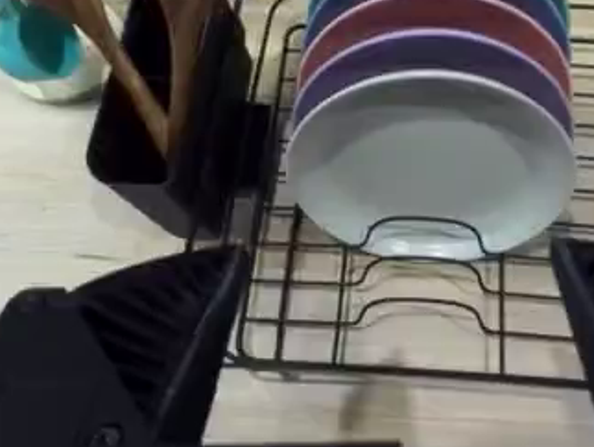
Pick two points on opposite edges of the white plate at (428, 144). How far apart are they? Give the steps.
Actual span ≈ 17.3 cm
Opposite edges: (286, 157), (574, 171)
Span in pixels = sqrt((574 - 286)^2 + (171 - 157)^2) = 288 px
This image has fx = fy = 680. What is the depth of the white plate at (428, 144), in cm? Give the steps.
Distance = focal length * actual span / span in pixels = 680 * 17.3 / 288 = 40.8 cm
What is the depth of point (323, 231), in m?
0.493
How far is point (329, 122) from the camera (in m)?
0.396
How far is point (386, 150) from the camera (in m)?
0.418
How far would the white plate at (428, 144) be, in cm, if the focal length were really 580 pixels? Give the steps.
Distance = focal length * actual span / span in pixels = 580 * 17.3 / 288 = 34.8 cm
